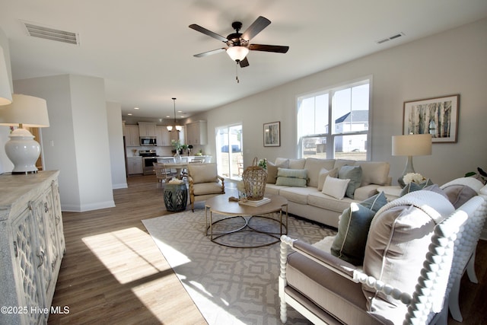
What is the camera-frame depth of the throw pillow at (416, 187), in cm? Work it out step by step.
Opposite edges: (400, 193), (433, 183)
Physical size across the line of sight ~ 26.9 cm
Size in the image = sqrt((433 - 400)**2 + (193 - 183)**2) = 34 px
Focal length ~ 210 px
Distance = focal length * physical size / size in the image = 210 * 26.9 / 34 = 166.1 cm
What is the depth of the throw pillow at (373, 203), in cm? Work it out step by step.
Opposite edges: (362, 205), (384, 192)
Physical size across the line of sight ~ 17.2 cm
Size in the image = sqrt((384 - 362)**2 + (205 - 192)**2) = 26 px
Distance = focal length * physical size / size in the image = 210 * 17.2 / 26 = 138.9 cm
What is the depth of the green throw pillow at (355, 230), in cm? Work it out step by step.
Opposite edges: (361, 204), (344, 261)
Physical size across the line of sight ~ 36.4 cm
Size in the image = sqrt((361 - 344)**2 + (261 - 204)**2) = 59 px
Distance = focal length * physical size / size in the image = 210 * 36.4 / 59 = 129.6 cm
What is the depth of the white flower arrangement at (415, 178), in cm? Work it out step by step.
Opposite edges: (402, 180), (425, 178)
Physical size across the line of sight ~ 28.0 cm
Size in the image = sqrt((425 - 402)**2 + (180 - 178)**2) = 23 px
Distance = focal length * physical size / size in the image = 210 * 28.0 / 23 = 255.7 cm
